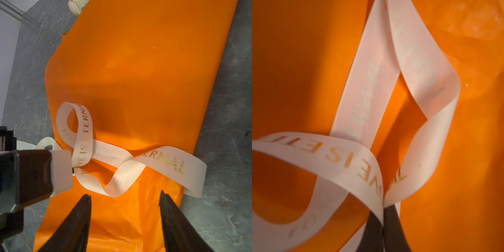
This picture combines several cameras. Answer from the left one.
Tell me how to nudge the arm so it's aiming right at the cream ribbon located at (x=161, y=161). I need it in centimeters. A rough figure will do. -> Right by 3 cm and up by 0 cm
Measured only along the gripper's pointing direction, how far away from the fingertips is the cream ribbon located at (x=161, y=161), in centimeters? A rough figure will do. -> Approx. 4 cm
